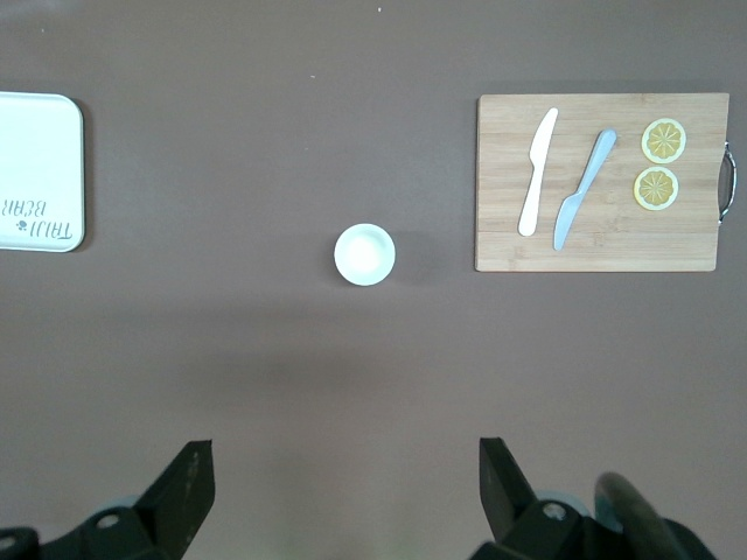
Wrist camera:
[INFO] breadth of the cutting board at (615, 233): 33 cm
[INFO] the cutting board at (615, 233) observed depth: 63 cm
